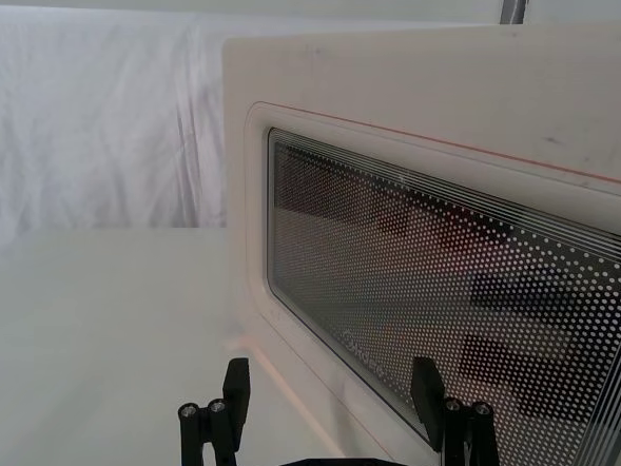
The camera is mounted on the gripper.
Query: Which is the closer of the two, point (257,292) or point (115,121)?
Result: Point (257,292), it seems.
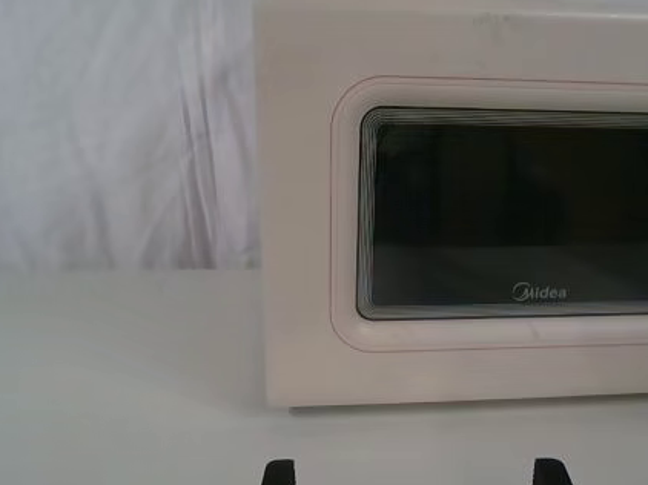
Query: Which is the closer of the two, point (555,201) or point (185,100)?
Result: Point (555,201), it seems.
